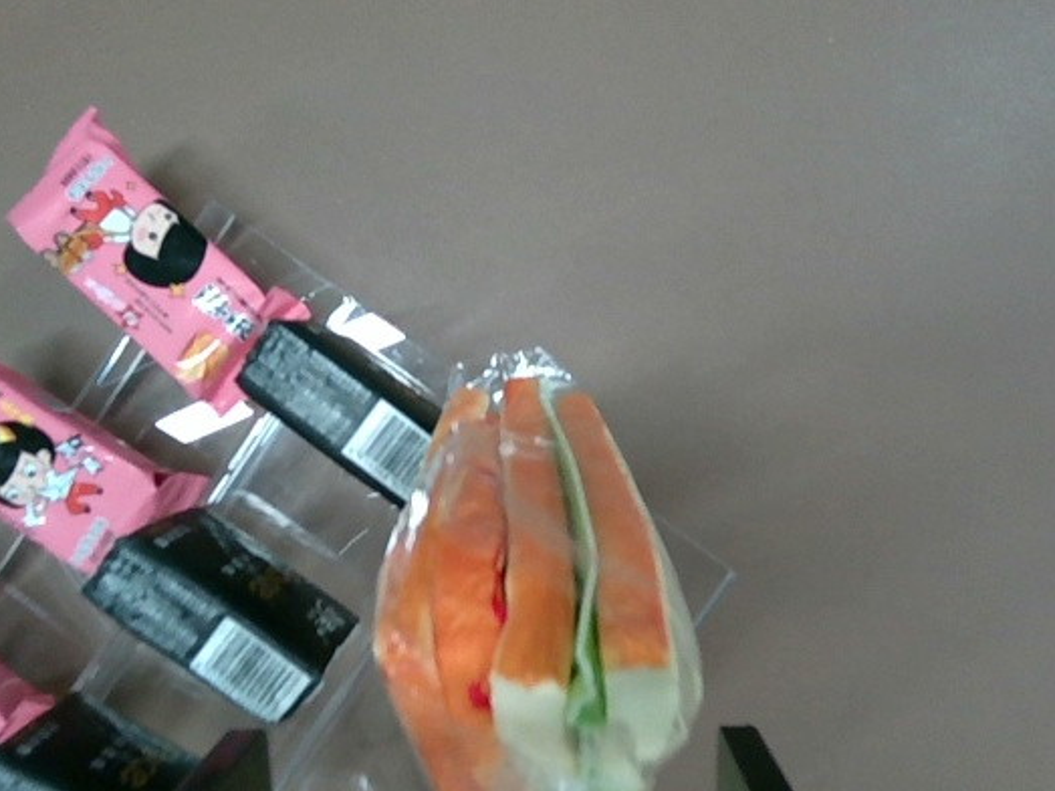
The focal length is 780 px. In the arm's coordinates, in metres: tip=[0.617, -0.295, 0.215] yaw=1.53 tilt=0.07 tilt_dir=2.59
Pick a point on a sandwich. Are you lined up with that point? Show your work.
Sandwich: at (537, 638)
Where the gripper would land: (500, 736)
Gap right in the image ≈ 0.008 m
Gap up in the image ≈ 0.024 m
Image right, in the arm's axes = (cos(yaw), sin(yaw)) = (cos(1.53), sin(1.53)) = (0.041, 0.999)
Image up, in the arm's axes = (-sin(yaw), cos(yaw)) = (-0.999, 0.041)
Move = gap right × image right + gap up × image up = 0.008 × (0.041, 0.999) + 0.024 × (-0.999, 0.041) = (-0.024, 0.009) m
New position = tip + move = (0.617, -0.295) + (-0.024, 0.009) = (0.593, -0.286) m
Distance to move = √((-0.024)² + 0.009²) = 0.026 m
Lined up (within 0.02 m)? 0.026 ≥ 0.02, so no
